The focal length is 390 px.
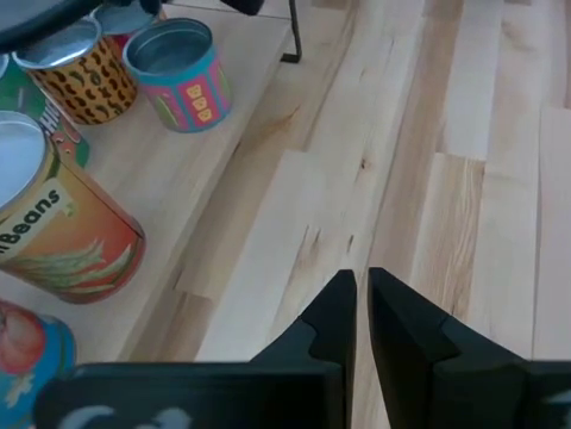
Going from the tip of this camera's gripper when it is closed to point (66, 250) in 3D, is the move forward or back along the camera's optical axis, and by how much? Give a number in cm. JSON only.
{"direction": "forward", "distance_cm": 10.7}

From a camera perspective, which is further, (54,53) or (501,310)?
(54,53)

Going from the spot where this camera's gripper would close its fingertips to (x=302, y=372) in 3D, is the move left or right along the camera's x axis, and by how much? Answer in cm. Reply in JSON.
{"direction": "left", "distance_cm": 2.0}

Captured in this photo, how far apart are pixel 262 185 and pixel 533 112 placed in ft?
0.852

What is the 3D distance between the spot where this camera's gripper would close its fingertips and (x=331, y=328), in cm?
4.2

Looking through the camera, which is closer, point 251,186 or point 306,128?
point 251,186

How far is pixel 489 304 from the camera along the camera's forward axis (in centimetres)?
25.9

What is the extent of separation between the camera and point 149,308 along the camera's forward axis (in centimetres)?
25.6

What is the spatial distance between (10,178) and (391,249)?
0.235m

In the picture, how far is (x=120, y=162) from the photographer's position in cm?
31.4

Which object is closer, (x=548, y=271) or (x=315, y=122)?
(x=548, y=271)

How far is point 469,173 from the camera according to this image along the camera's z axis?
0.314m

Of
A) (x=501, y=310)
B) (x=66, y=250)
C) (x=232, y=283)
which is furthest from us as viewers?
(x=232, y=283)

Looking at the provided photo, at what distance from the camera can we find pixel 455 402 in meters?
0.049

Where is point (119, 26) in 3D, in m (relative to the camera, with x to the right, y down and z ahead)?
(-0.143, -0.163, 0.350)

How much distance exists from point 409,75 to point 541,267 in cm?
22.3

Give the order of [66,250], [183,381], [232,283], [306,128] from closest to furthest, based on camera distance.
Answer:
[183,381], [66,250], [232,283], [306,128]

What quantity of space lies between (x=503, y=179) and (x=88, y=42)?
344 mm

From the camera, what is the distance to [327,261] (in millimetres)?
295

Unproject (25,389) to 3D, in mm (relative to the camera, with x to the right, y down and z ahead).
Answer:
(-131, 88, 207)

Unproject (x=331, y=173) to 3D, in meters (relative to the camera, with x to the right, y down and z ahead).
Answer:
(0.041, -0.036, 0.335)

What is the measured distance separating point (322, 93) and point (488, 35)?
0.641 feet

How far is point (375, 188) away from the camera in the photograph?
32.0cm

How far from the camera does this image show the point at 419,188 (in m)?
0.314

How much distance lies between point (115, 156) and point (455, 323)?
0.306 meters

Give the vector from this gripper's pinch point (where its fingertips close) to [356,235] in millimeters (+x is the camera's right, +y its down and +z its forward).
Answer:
(35, -4, 194)

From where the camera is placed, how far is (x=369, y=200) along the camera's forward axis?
0.315 m
